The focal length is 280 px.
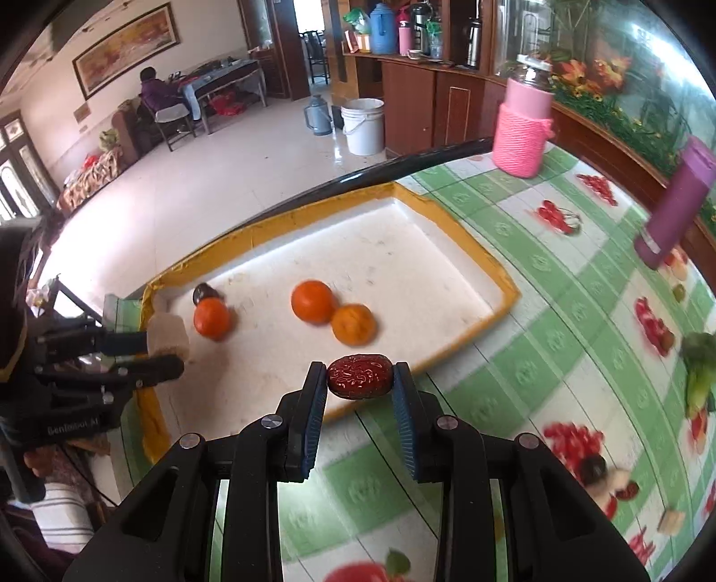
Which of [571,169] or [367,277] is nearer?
[367,277]

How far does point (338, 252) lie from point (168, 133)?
403.9 cm

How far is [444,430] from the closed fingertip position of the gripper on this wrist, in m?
0.064

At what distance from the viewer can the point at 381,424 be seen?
181 millimetres

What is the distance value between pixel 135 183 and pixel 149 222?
128.5 centimetres

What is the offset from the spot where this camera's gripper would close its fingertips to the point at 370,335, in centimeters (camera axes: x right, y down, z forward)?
(1.0, -1.0, 7.5)

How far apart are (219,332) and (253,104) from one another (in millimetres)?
4200

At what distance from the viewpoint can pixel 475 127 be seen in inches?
43.71

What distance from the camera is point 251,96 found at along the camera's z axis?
117.66 inches

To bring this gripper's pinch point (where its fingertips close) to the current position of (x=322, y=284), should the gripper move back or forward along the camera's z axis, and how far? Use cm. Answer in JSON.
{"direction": "forward", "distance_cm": 8.7}

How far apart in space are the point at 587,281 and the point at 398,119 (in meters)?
1.540

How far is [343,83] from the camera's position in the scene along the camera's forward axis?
65.25 inches

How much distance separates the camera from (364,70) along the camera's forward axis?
4.774ft

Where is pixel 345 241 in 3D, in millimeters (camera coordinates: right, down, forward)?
(-11, -58, 276)

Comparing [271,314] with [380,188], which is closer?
[271,314]

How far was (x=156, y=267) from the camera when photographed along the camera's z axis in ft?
4.555

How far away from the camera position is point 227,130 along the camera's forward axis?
252.3 cm

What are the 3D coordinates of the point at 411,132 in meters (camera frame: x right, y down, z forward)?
(0.321, -0.949, 1.346)

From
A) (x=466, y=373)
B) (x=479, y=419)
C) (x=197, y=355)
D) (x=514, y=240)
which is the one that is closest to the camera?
(x=479, y=419)

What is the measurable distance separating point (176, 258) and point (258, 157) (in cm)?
111.3

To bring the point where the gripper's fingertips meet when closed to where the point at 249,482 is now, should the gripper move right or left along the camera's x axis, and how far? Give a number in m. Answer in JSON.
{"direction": "left", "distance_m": 0.026}

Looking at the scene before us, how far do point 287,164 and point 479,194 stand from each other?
1.858 meters

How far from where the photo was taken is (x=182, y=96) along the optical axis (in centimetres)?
214.2

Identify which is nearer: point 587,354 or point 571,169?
point 587,354

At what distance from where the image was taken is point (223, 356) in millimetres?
216

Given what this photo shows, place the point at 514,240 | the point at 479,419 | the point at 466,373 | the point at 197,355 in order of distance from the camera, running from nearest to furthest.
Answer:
1. the point at 479,419
2. the point at 466,373
3. the point at 197,355
4. the point at 514,240

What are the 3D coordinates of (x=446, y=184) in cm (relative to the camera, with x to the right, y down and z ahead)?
(11.7, -14.7, 32.1)
